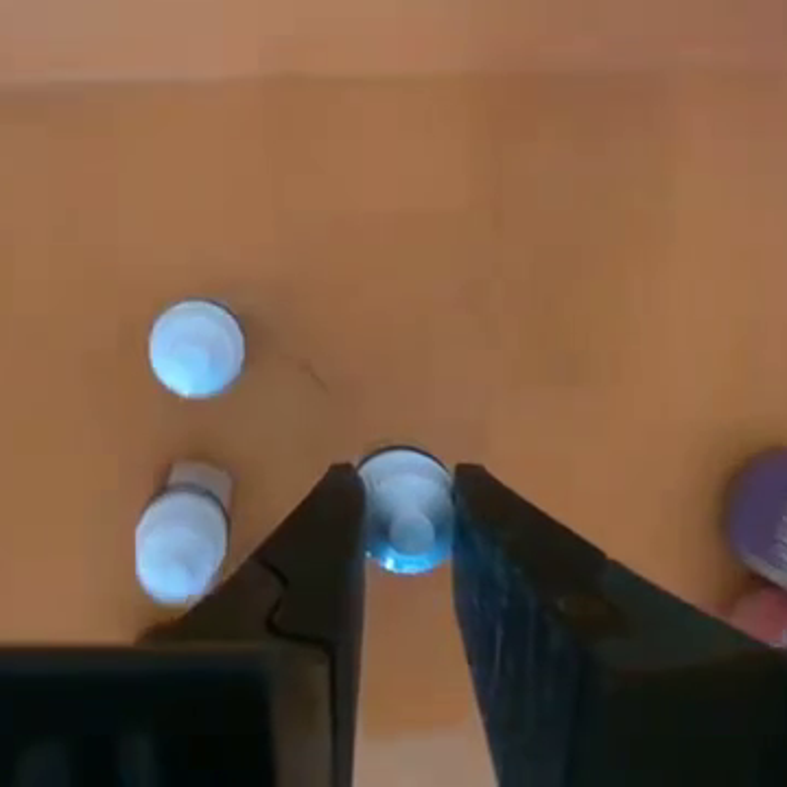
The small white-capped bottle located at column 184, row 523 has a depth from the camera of 13.6 centimeters.
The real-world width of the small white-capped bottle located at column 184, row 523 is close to 1.7 centimeters.
